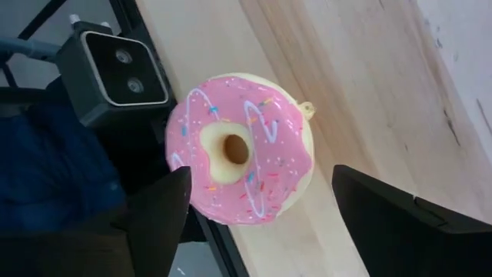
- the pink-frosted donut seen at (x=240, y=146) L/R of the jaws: Left
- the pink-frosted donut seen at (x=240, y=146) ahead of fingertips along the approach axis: 29 millimetres
